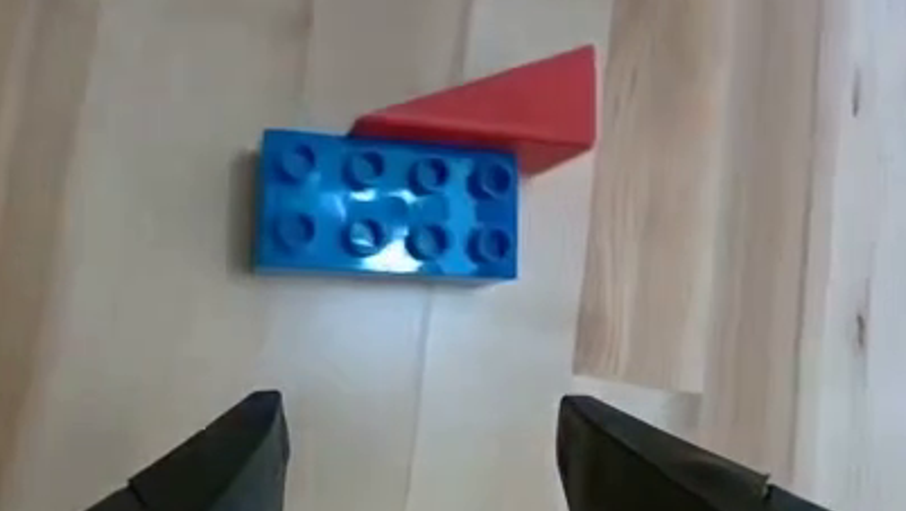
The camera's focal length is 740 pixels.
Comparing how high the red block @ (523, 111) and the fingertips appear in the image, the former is higher.
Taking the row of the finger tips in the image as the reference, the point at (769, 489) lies below it.
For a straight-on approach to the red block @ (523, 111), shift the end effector 2.9 cm right and 3.5 cm up.
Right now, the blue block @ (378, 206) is 7.9 cm from the gripper tips.
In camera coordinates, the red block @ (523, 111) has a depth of 18.0 cm.
